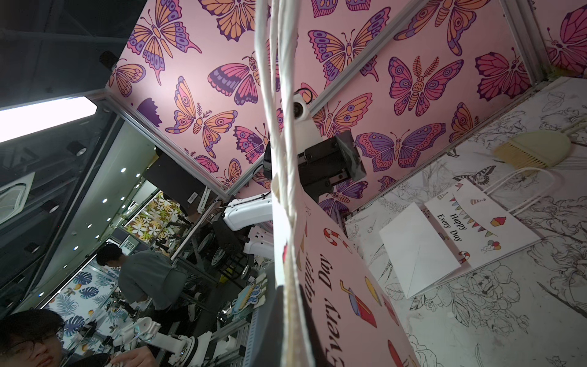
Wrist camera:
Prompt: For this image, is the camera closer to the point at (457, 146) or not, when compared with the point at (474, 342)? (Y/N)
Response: N

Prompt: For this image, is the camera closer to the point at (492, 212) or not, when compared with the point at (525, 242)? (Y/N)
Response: N

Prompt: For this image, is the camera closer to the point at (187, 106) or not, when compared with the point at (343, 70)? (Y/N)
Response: N

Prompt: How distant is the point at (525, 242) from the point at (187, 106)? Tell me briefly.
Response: About 94.6 cm.

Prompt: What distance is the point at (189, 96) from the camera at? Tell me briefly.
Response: It's 71.3 cm away.

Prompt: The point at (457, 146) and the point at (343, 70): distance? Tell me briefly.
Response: Close to 42.3 cm.

